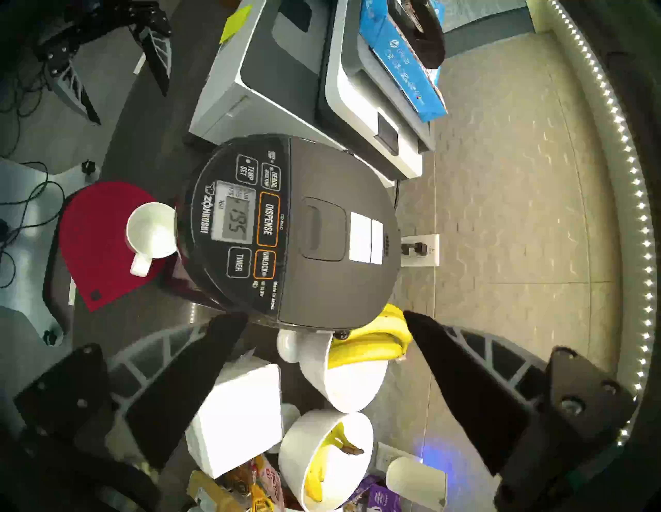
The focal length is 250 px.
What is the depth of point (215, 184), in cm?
17.7
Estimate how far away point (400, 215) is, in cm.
64.8
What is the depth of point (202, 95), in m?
0.423
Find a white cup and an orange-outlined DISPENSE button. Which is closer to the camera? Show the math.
White cup: pixel (150, 224), depth: about 34.8 cm
Orange-outlined DISPENSE button: pixel (269, 201), depth: about 20.4 cm
Compare the depths: 20.4 < 34.8
Closer to the camera: orange-outlined DISPENSE button
